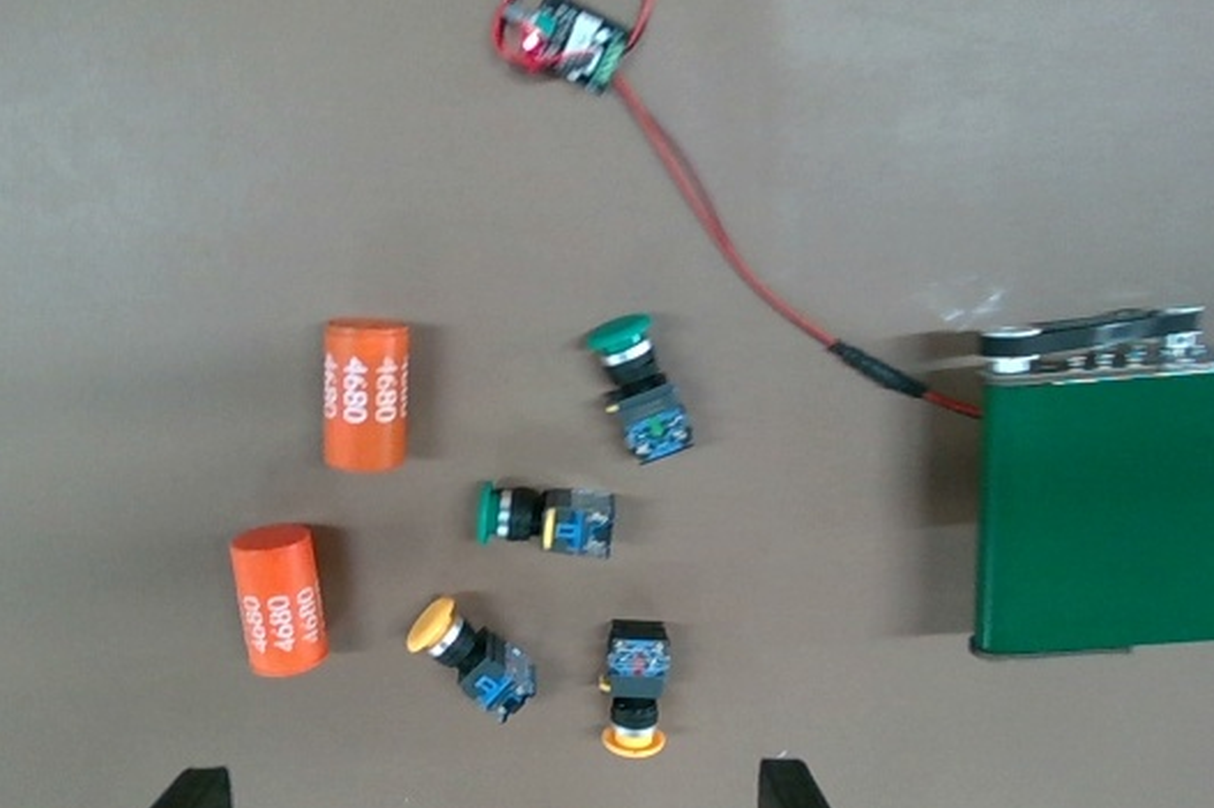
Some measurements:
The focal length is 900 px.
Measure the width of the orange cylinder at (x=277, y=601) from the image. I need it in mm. 47 millimetres
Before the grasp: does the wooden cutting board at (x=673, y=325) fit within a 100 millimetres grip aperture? I can't answer that: there isn't a wooden cutting board in the photo.
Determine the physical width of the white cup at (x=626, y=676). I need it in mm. No white cup in view, so I can't say.
